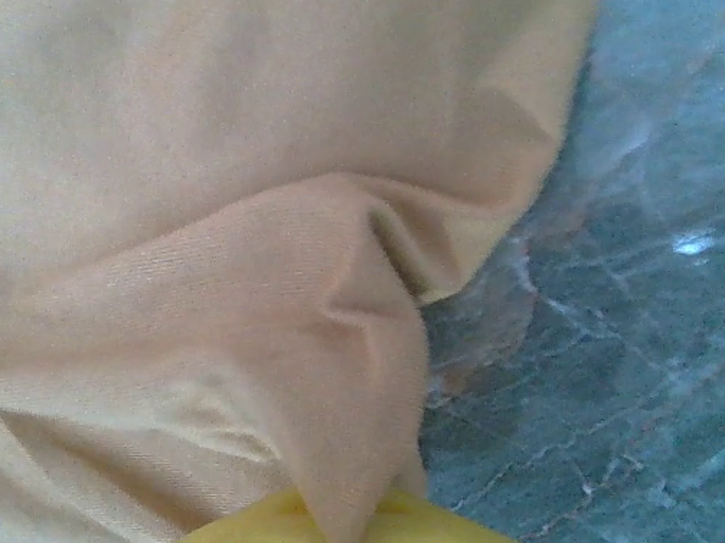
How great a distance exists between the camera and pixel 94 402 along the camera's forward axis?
3.94 inches

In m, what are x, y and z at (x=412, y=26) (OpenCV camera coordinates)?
(0.007, -0.033, 0.076)

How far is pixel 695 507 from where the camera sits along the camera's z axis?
0.308ft

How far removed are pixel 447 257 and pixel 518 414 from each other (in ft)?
0.099

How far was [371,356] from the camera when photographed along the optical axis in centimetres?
8.5

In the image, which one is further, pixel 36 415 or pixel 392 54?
pixel 36 415

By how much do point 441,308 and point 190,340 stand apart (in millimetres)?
42

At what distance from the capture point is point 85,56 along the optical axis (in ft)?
0.280

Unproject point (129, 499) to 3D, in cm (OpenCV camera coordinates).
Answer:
(-4.7, 4.6, 11.0)

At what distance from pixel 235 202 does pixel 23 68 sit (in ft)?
0.130

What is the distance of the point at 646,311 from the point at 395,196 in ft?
0.134

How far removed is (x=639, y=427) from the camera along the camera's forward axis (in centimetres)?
9.1

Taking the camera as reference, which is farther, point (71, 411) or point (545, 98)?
point (71, 411)

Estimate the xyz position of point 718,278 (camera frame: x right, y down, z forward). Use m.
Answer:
(0.050, 0.001, 0.081)

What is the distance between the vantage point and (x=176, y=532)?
0.110m

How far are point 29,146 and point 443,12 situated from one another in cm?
7.0

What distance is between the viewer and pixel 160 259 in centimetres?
9.2

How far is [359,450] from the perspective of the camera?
0.081m

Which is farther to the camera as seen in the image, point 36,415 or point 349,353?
point 36,415

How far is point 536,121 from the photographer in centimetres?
7.8

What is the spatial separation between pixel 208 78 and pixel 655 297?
7.3 centimetres
